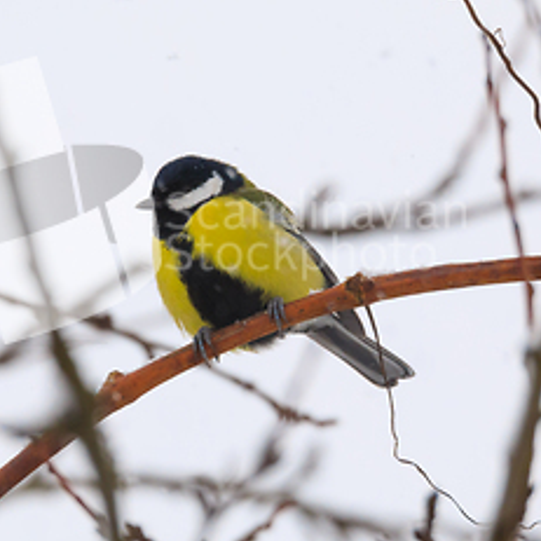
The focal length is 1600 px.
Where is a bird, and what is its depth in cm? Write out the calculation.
Pixel: (247, 263)
Endpoints: (153, 188), (396, 382)
Apparent span = √((396 − 153)² + (382 − 188)²) = 311 px
Physical span ≈ 12.5 cm
Depth = focal length × physical span ÷ apparent span = 1600 × 12.5 ÷ 311 = 64.3 cm
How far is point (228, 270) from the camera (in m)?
0.63
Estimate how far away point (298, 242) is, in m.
0.65
